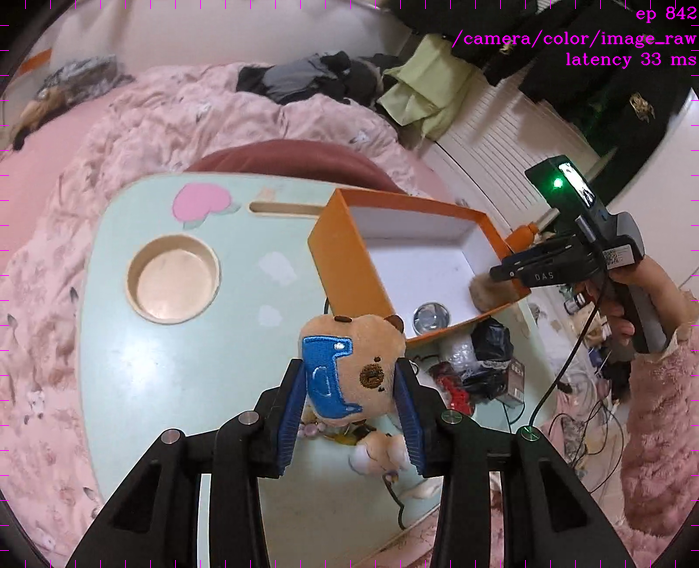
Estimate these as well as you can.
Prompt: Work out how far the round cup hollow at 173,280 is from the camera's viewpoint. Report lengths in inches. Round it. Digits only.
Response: 7

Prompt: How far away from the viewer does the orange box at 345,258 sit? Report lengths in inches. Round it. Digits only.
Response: 8

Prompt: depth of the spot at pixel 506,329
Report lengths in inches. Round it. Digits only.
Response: 10

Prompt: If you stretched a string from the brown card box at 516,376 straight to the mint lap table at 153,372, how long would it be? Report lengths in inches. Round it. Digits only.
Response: 14

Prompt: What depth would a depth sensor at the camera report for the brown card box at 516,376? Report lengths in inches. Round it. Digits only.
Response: 10

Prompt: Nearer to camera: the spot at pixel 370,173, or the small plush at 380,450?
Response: small plush at 380,450

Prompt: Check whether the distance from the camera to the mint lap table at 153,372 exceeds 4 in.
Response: Yep

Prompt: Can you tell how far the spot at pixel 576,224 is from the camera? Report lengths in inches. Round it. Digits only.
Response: 5

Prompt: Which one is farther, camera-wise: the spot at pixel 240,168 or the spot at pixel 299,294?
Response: spot at pixel 240,168

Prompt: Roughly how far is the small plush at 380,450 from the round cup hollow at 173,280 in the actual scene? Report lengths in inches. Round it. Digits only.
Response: 8

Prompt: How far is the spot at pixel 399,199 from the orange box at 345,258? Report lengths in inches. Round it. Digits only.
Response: 4

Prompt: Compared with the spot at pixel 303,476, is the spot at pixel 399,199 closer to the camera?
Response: Nope

